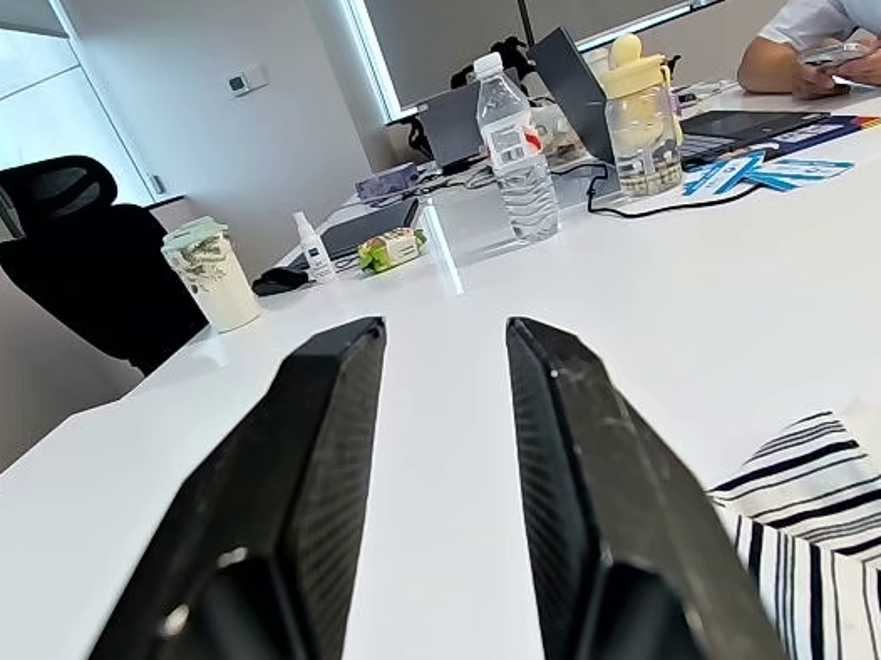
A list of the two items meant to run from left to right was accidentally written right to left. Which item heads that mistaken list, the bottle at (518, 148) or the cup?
The bottle.
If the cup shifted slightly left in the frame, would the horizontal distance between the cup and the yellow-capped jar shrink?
No.
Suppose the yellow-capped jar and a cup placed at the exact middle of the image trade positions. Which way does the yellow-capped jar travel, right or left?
Left.
